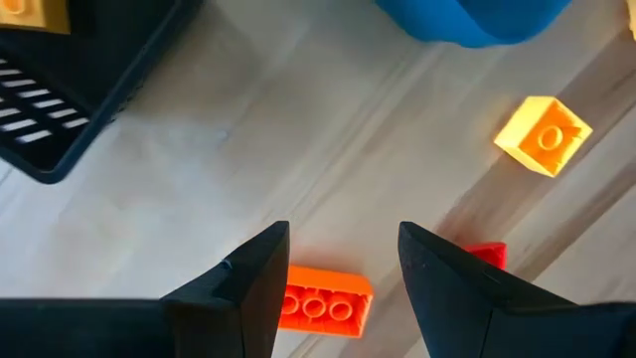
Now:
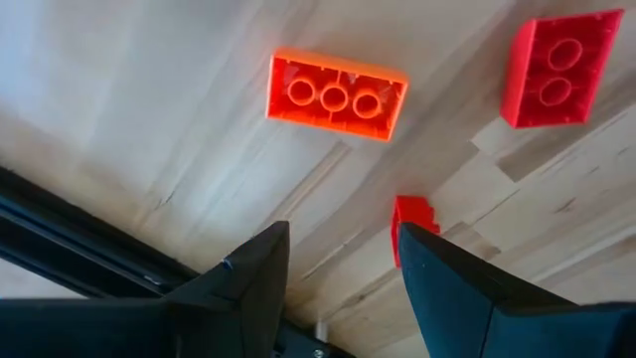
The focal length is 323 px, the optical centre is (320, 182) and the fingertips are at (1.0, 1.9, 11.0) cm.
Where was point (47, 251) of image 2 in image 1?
out of view
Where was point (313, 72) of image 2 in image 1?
[297, 289]
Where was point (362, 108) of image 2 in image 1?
[336, 313]
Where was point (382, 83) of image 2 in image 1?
[352, 294]
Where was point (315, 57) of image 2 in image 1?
[298, 276]
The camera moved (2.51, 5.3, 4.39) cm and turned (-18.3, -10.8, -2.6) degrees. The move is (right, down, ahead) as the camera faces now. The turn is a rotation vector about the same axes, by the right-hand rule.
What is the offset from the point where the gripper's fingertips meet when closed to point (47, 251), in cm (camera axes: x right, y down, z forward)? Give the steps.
Match in image 1: out of view, so can't triangulate
Depth by eye ~ 24.1 cm
Right of the camera ~ -20.7 cm
Down from the camera ~ 5.2 cm
Offset = (right, down, depth) - fingertips = (-20.7, 5.2, 24.1) - (1.0, 1.9, 11.0) = (-21.7, 3.3, 13.1) cm
Between the fingers? no
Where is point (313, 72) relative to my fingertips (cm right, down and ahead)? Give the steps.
Match in image 1: (297, 289)
Lens distortion: small
Corrected for the turn = (297, 289) rotated by (18.3, 10.8, 2.6) degrees = (356, 182)
Shift in y = 182 - 72 = 110 px
Pixels from centre = 182 - 182 = 0 px
Depth = (focal length * move down - pixels from centre * move ahead) / shift = (323 * 5.3 - 0 * 4.39) / 110 = (1711.9 - 0) / 110 = 1711.9 / 110 = 15.6 cm
Right of the camera = (x - centre x) * depth / focal length = (313 - 320) * 15.6 / 323 = -0.3 cm
Down from the camera = (y - centre y) * depth / focal length = (72 - 182) * 15.6 / 323 = -5.3 cm
Offset = (right, down, depth) - fingertips = (-0.3, -5.3, 15.6) - (1.0, 1.9, 11.0) = (-1.3, -7.2, 4.6) cm
Between the fingers? no
